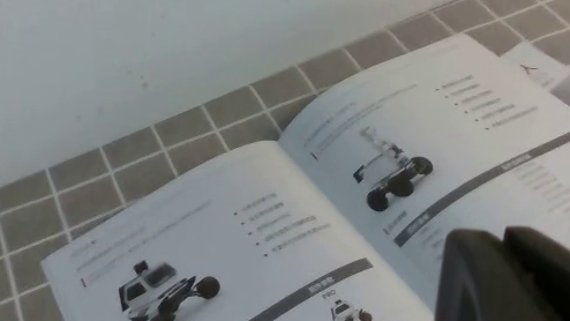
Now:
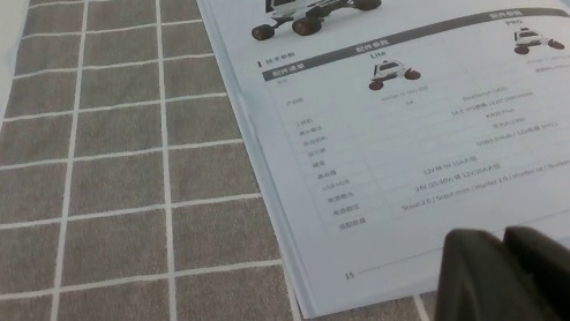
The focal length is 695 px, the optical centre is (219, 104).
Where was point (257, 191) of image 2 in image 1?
out of view
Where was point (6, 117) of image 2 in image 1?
out of view
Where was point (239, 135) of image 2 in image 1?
out of view
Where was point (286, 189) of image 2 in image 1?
out of view
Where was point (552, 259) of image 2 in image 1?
on the gripper
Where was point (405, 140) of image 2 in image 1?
out of view
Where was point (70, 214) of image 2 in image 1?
out of view
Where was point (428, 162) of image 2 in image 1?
out of view
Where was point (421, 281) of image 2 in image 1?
out of view
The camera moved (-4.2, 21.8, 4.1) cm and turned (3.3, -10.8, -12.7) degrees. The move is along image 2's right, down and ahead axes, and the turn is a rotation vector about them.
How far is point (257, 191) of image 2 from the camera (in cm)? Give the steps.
In image 1: out of view, so can't triangulate
Depth by eye ~ 34.5 cm
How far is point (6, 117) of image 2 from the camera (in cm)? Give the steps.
In image 1: out of view, so can't triangulate
Depth by eye ~ 40.2 cm
